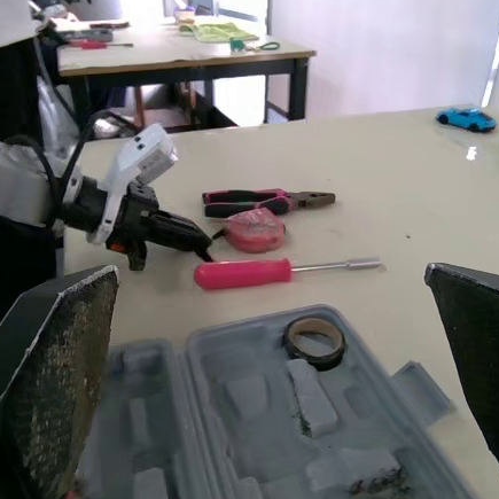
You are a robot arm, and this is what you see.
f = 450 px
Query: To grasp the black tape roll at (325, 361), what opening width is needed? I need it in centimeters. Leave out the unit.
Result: 4.3
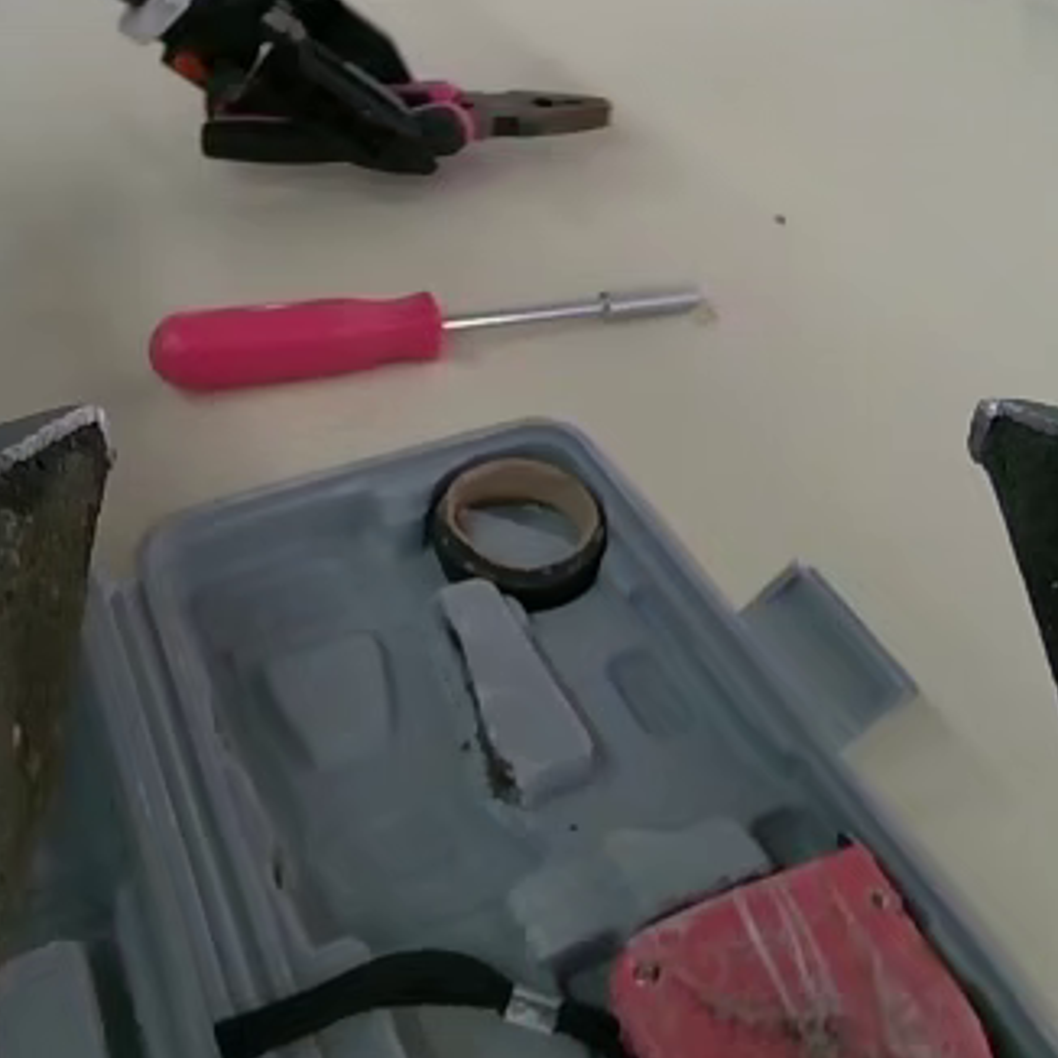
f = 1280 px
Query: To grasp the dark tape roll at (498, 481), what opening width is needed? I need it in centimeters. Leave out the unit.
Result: 4.4
